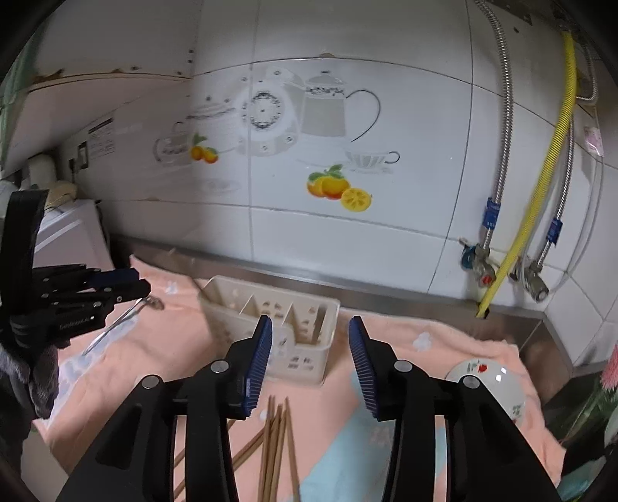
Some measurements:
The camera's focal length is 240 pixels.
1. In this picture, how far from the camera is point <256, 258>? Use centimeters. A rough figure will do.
44 centimeters
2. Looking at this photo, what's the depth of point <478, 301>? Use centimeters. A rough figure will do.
36 centimeters
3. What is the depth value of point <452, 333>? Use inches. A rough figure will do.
14 inches
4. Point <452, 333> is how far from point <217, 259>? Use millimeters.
471 millimeters
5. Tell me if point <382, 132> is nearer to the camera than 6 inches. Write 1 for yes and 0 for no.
0
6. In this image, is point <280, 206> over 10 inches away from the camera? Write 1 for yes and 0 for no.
1
